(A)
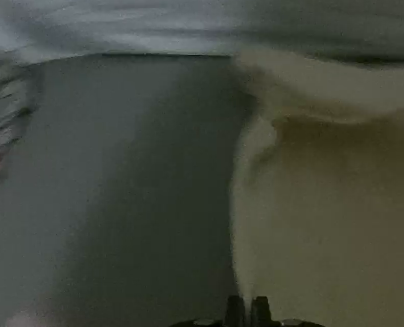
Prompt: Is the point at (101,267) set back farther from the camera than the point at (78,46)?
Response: Nope

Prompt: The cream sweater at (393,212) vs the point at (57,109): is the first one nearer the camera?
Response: Yep

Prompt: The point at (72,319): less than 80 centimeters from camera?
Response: Yep

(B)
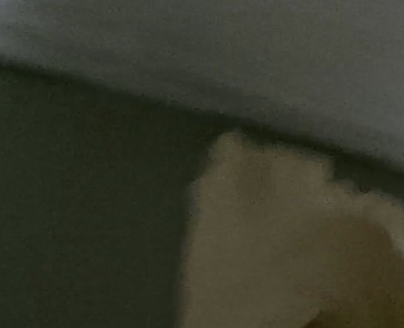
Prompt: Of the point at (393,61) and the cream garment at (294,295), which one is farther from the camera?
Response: point at (393,61)

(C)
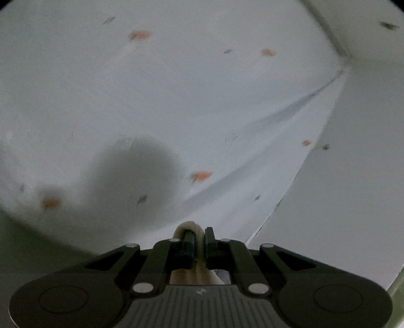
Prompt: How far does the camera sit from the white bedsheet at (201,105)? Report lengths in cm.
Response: 65.5

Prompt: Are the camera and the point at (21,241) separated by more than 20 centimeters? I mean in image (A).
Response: Yep

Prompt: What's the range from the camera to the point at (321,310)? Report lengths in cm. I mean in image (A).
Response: 26.6

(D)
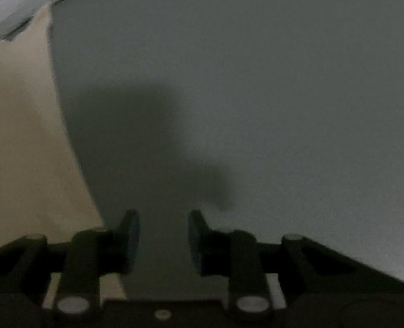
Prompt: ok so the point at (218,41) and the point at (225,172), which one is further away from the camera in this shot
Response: point at (218,41)

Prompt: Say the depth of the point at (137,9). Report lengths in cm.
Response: 38.0

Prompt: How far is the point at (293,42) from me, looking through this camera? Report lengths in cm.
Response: 27.6

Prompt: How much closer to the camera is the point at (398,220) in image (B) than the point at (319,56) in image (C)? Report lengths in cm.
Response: 39.6

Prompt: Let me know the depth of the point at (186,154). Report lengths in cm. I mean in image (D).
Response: 23.1

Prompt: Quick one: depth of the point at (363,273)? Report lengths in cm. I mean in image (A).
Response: 28.2

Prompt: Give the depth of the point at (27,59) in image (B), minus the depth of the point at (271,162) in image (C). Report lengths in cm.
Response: -38.3

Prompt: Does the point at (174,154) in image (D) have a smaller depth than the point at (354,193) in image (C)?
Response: Yep

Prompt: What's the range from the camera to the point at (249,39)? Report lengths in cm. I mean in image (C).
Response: 65.5

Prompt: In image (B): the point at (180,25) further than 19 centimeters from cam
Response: Yep

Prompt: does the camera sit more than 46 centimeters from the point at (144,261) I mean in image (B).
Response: Nope

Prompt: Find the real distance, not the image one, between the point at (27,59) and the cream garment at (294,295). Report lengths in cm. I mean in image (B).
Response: 35.9

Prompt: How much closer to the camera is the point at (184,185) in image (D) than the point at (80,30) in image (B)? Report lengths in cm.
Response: 19.3

